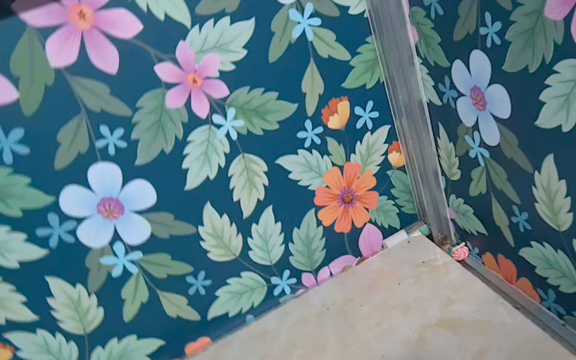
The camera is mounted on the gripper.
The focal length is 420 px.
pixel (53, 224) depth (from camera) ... 44.7 cm
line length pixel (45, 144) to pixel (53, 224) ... 7.4 cm
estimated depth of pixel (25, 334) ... 46.9 cm
